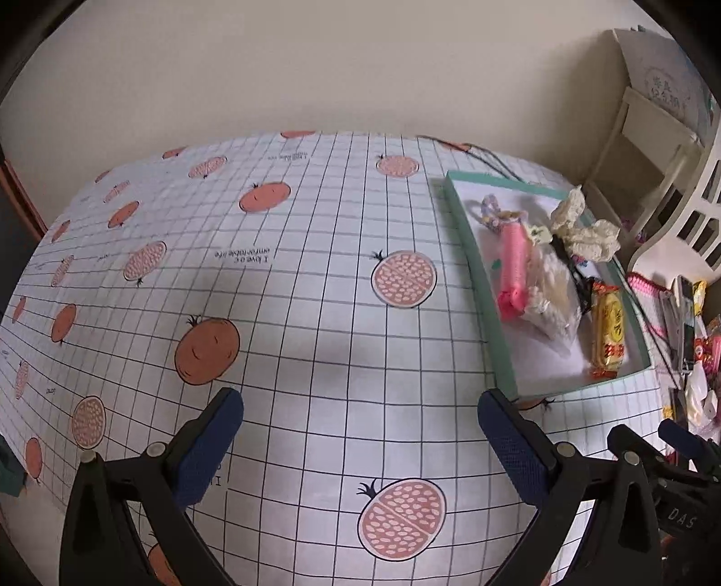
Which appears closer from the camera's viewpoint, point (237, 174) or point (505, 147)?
point (237, 174)

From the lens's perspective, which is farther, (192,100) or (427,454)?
(192,100)

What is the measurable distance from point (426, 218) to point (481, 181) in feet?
0.37

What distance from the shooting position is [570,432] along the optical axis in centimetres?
17.4

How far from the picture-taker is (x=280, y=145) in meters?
0.42

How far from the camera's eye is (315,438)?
0.18 m

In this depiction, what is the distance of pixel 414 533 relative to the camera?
0.14 metres

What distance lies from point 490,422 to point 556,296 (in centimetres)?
17.2

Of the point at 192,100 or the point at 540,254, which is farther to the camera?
the point at 192,100

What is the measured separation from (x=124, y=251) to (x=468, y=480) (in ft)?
1.55

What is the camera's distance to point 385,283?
25.8 cm

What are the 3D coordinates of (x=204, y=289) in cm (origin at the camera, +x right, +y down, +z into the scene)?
(-15.7, -0.5, 24.9)

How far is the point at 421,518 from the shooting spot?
14.5cm

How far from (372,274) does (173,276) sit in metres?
0.22

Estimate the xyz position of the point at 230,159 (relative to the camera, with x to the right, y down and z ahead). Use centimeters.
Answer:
(-21.8, -22.9, 39.7)

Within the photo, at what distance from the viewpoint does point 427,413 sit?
0.629 ft

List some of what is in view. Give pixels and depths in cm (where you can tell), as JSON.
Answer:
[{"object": "yellow snack packet", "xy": [609, 330]}, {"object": "shallow teal-rimmed tray", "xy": [464, 235], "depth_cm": 28.5}]

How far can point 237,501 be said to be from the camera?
146mm
